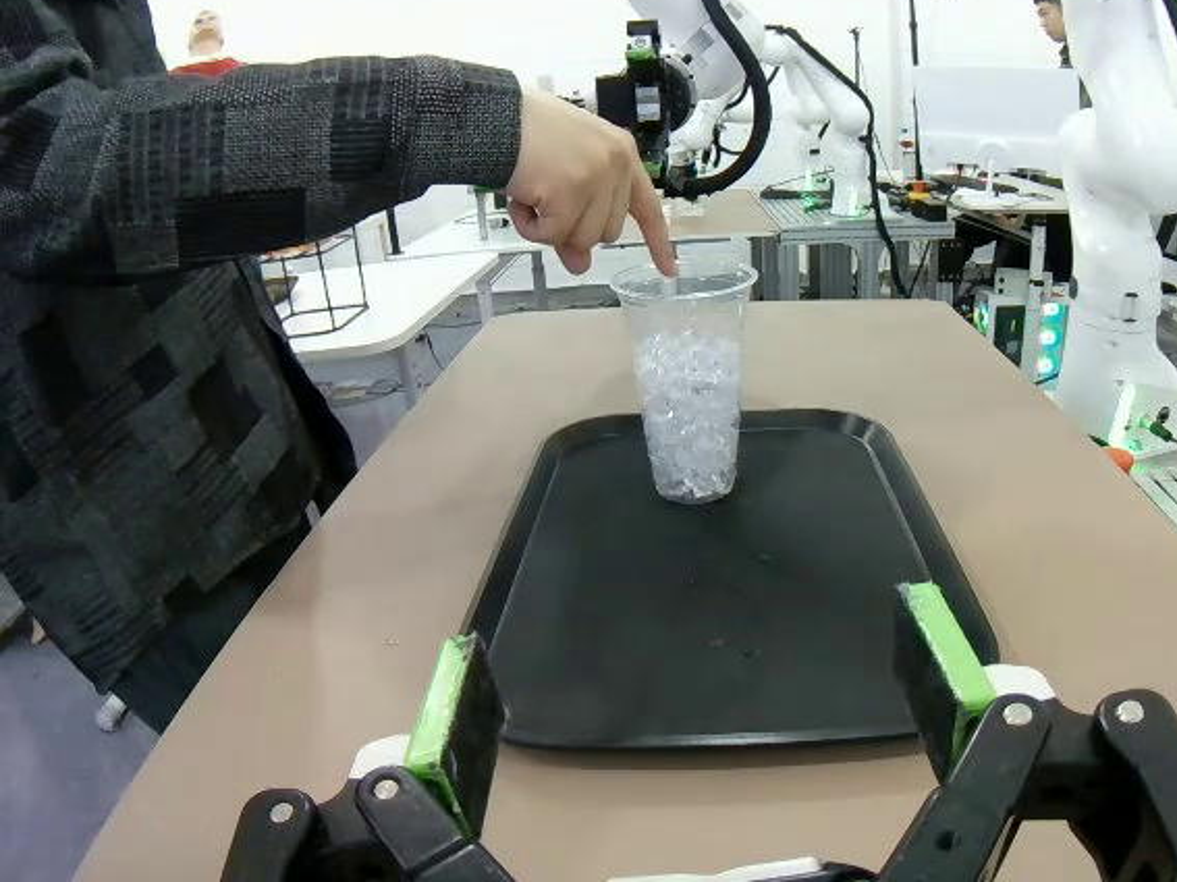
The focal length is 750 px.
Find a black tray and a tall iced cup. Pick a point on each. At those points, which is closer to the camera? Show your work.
Black tray: pixel (644, 621), depth ≈ 38.9 cm
Tall iced cup: pixel (686, 320), depth ≈ 42.9 cm
Compare the depths: 38.9 < 42.9
Closer: black tray
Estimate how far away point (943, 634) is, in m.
0.117
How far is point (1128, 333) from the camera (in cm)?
72.4
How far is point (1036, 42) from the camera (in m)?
2.983
